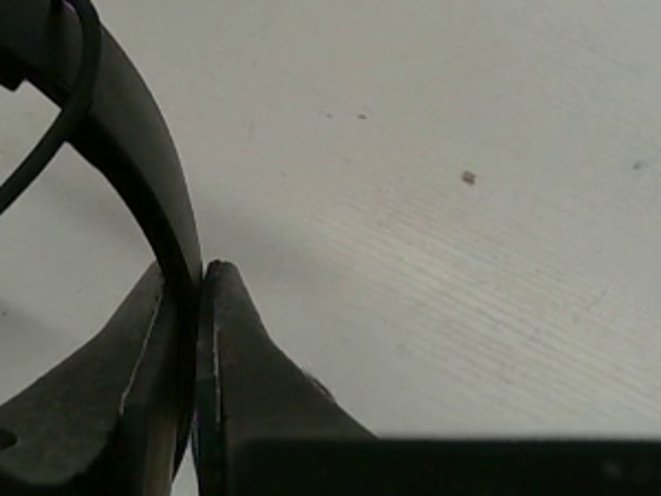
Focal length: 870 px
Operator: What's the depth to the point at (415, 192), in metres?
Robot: The point at (415, 192) is at a depth of 0.400 m.
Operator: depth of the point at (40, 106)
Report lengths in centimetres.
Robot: The estimated depth of the point at (40, 106) from the camera is 41.2 cm.
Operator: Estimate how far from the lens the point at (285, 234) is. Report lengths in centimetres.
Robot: The point at (285, 234) sits 40.2 cm from the camera.
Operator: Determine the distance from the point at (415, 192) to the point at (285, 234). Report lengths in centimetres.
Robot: The actual distance between the point at (415, 192) and the point at (285, 234) is close to 6.2 cm.
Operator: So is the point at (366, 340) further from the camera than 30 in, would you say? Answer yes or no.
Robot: No
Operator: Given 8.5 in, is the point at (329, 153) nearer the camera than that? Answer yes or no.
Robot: No
